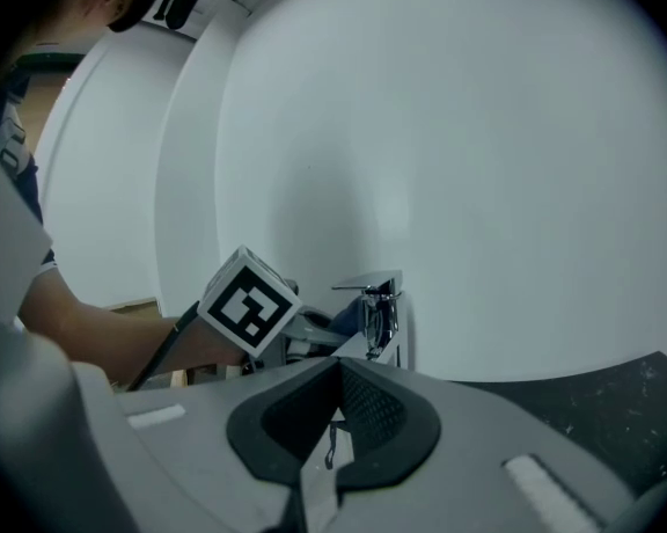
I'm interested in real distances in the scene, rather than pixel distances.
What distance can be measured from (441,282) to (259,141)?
1.659ft

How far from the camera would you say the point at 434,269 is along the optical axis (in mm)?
217

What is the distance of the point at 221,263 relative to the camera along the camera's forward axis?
52.2 cm

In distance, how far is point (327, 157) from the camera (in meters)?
0.287

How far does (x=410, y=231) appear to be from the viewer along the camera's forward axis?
0.230 m

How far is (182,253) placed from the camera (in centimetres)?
42.6

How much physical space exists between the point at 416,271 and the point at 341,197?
0.168 metres

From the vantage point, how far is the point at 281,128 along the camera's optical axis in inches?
13.35

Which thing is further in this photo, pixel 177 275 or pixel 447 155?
pixel 177 275

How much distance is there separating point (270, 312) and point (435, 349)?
0.238 m

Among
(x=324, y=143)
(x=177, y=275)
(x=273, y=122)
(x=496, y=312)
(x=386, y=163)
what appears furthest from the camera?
(x=177, y=275)

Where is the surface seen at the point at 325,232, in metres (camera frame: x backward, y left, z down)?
(-0.303, 0.013, -0.060)

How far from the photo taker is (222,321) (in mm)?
121

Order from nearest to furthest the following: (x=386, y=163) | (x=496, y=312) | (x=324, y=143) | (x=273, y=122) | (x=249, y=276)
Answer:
(x=249, y=276), (x=496, y=312), (x=386, y=163), (x=324, y=143), (x=273, y=122)

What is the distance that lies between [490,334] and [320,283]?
0.284m

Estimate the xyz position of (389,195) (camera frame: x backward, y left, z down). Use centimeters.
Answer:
(-24.0, -8.1, -10.5)

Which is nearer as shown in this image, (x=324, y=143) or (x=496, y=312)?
(x=496, y=312)

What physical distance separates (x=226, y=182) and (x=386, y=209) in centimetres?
50.2

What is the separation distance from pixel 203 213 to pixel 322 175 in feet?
1.445

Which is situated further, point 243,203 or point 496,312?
point 243,203

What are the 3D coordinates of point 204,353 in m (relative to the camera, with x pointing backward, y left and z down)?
(-0.142, 0.131, 0.087)

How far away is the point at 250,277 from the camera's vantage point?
12.6 centimetres

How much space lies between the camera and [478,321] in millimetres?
188
